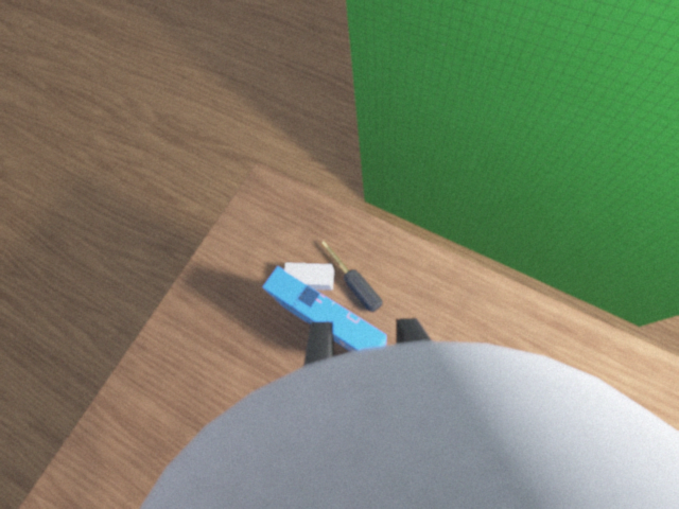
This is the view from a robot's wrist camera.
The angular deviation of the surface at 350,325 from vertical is 90°.
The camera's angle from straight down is 20°.
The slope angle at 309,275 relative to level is 0°.
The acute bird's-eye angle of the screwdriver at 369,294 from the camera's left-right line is 52°.
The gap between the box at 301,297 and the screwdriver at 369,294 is 2.8 centimetres.
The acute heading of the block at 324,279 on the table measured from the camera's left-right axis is 4°.
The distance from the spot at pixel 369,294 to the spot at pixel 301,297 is 11.9 centimetres.
